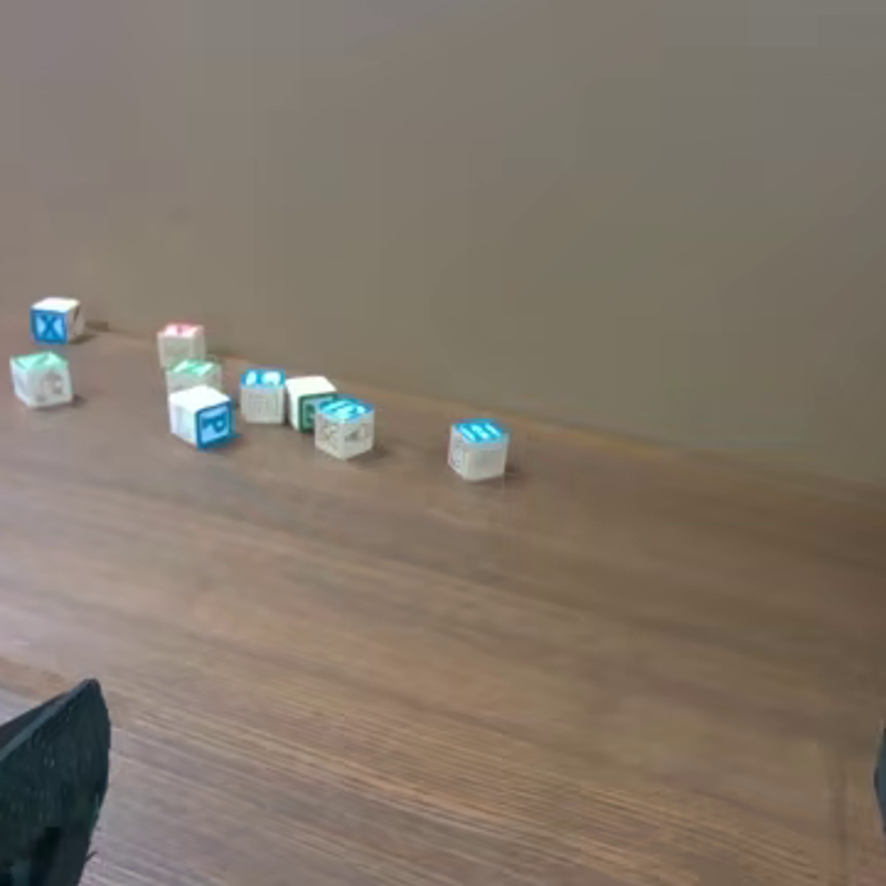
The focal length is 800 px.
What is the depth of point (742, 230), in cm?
54.6
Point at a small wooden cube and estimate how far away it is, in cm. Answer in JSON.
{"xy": [40, 370], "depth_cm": 56.5}
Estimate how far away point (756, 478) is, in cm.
59.1
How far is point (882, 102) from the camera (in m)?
0.49
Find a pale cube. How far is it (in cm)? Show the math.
Position in the image: (198, 404)
Endpoints: (171, 417), (232, 417)
Span in the image = 232 - 171 = 61 px
Physical span ~ 4.1 cm
Depth = focal length * physical span / span in the image = 800 * 4.1 / 61 = 53.8 cm
